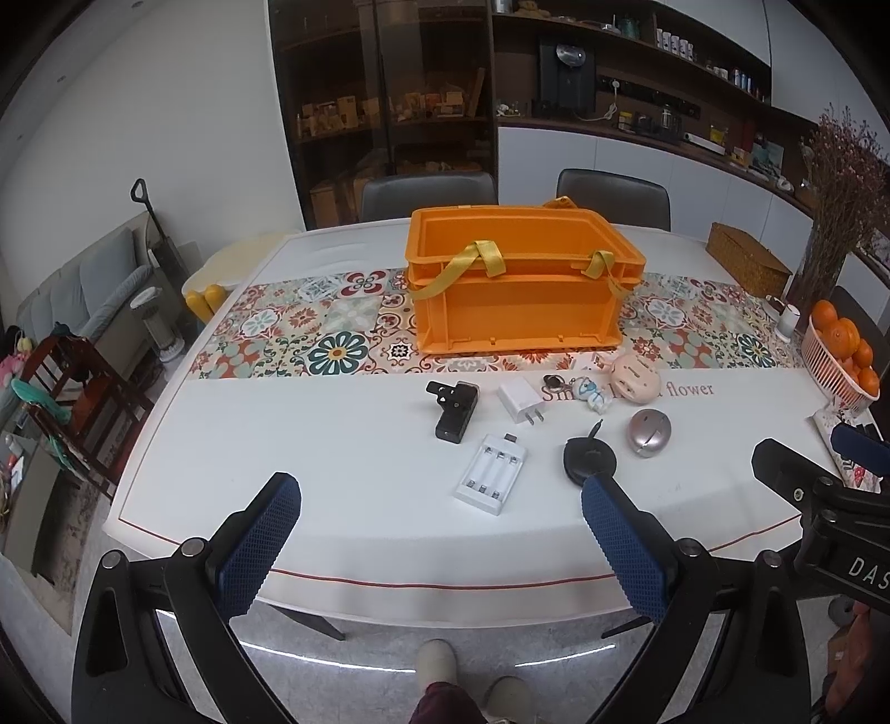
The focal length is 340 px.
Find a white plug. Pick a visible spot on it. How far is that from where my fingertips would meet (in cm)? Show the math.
Where the fingertips would meet: pixel (440, 468), depth ≈ 13.1 cm
White plug: pixel (517, 395), depth ≈ 37.4 cm
Forward = object depth − fingertip depth = 37.4 − 13.1 = 24.3 cm
Right of the fingertips ≈ 8.5 cm
Down from the fingertips ≈ -1.6 cm
Straight-line distance = √(forward² + right² + down²) = √(24.3² + 8.5² + (-1.6)²) = 25.8 cm
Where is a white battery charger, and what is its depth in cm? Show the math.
Location: (486, 483)
Edge pixels: (472, 460), (514, 481)
Apparent span = √((514 − 472)² + (481 − 460)²) = 47 px
Actual span ≈ 4.7 cm
Distance from the camera = focal length × actual span ÷ apparent span = 340 × 4.7 ÷ 47 = 34.0 cm
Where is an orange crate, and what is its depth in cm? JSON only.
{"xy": [542, 302], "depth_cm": 40.7}
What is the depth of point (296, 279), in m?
0.658
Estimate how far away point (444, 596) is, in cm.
25.1
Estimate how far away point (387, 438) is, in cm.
37.1
